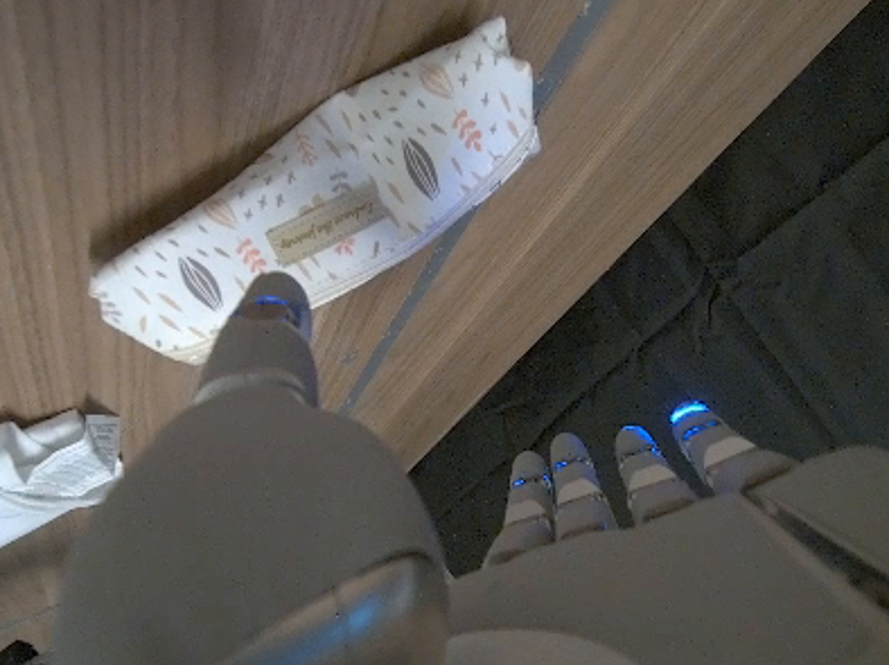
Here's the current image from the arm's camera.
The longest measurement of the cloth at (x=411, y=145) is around 7.4 inches.
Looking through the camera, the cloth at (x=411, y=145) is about 7.9 inches away.
